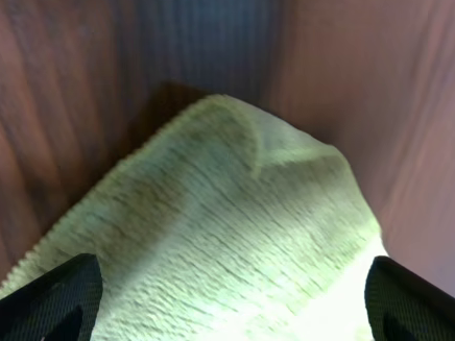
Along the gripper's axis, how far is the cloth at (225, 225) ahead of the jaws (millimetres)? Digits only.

43

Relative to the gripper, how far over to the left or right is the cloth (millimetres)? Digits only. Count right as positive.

-1

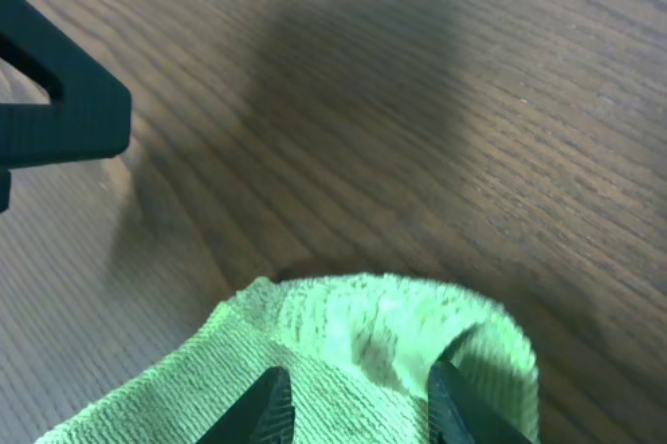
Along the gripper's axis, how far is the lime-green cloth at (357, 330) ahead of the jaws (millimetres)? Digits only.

38

